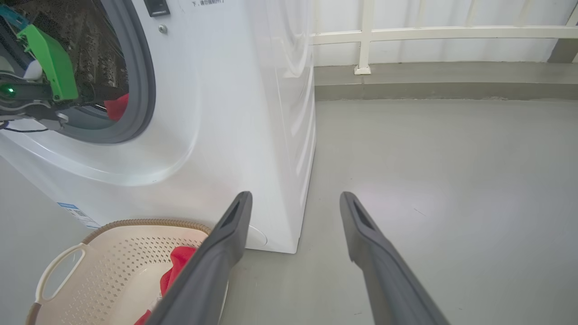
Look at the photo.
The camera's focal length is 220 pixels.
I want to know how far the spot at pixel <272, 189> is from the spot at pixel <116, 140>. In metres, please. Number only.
0.265
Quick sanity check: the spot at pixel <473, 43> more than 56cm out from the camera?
yes
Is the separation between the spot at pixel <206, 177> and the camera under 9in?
no
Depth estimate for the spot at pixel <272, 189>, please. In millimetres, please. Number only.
342
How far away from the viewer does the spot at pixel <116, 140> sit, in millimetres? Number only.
352
